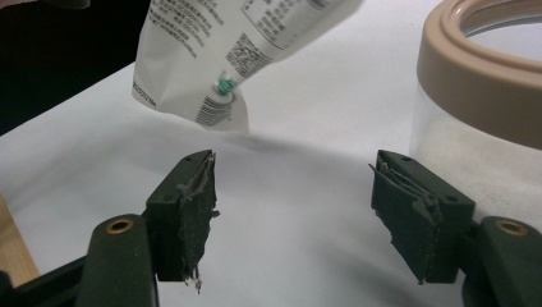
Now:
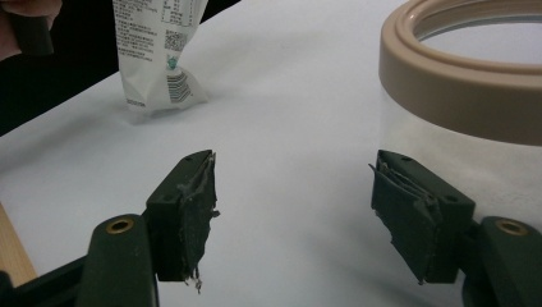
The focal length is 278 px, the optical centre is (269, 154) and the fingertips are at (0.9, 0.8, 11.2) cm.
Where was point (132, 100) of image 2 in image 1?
[140, 89]
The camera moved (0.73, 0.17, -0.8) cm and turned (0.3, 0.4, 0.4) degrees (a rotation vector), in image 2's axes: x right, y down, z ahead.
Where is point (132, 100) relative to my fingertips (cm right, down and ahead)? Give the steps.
Match in image 1: (140, 89)
Lens distortion: small
With the camera's turn undone = (140, 89) rotated by (-0.3, -0.4, -0.4) degrees = (137, 91)
Disparity in y = 91 - 100 = -9 px, too small to triangulate
Depth by eye ≈ 26.9 cm
Right of the camera ≈ -13.4 cm
Down from the camera ≈ -5.3 cm
From the fingertips = (right, down, depth) - fingertips = (-13.4, -5.3, 26.9) - (0.9, 0.8, 11.2) = (-14.3, -6.1, 15.7) cm
Would the fingertips close on that exact spot? no
